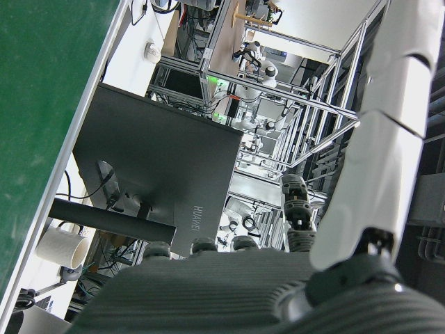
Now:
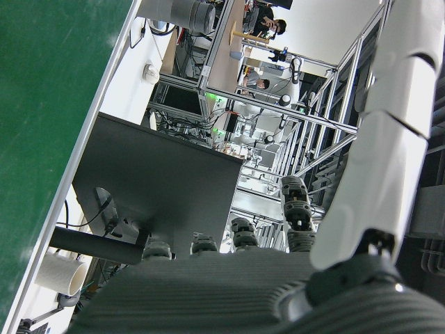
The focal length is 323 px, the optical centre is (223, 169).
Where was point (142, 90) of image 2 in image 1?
[143, 69]
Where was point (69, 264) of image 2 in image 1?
[71, 238]
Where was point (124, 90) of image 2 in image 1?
[125, 67]
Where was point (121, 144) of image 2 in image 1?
[123, 115]
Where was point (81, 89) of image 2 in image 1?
[86, 45]
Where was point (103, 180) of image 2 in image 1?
[104, 153]
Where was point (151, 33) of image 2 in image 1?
[153, 10]
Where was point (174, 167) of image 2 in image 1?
[176, 139]
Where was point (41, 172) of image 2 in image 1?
[47, 125]
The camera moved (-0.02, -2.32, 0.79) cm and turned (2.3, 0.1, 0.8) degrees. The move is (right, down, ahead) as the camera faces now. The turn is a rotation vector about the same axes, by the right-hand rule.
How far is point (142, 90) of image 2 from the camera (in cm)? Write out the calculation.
Match in image 1: (143, 69)
Lens distortion: small
Corrected for the turn = (143, 69) rotated by (-2.3, -0.1, -0.8) degrees = (142, 84)
Shift in y = 84 − 90 = -6 px, too small to triangulate
Estimated depth ≈ 113.5 cm
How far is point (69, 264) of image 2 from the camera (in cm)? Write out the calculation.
Match in image 1: (71, 238)
Lens distortion: small
Corrected for the turn = (71, 238) rotated by (-2.3, -0.1, -0.8) degrees = (70, 254)
Shift in y = 254 − 264 = -10 px
Pixels from centre = 254 − 169 = 85 px
Depth = (focal length × move down − pixels from centre × move ahead) / shift = (323 × (-2.32) − 85 × 0.79) / (-10) = (-749.36 − 67.15) / (-10) = -816.51 / (-10) = 81.7 cm
